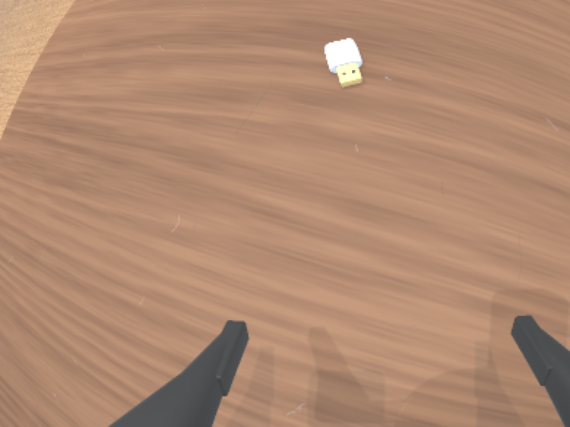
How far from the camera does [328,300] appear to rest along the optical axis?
0.16 metres

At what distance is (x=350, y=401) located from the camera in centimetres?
14.9

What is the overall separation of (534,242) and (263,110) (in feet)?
0.54

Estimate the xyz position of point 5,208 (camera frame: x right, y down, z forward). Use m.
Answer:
(-0.264, -0.014, 0.256)

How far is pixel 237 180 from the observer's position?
0.19m

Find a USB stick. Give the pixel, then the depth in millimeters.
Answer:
(344, 62), 182 millimeters

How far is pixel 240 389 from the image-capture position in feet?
0.54

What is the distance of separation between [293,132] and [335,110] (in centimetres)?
2.6

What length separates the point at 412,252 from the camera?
157mm

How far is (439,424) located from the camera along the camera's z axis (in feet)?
0.44

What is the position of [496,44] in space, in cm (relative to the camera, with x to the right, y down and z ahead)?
(12.2, -11.0, 17.0)

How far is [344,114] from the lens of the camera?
0.600 feet

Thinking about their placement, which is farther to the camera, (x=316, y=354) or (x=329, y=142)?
(x=329, y=142)

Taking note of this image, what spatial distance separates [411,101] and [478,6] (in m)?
0.10

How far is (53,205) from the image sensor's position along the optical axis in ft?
0.76

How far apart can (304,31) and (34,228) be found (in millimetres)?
247
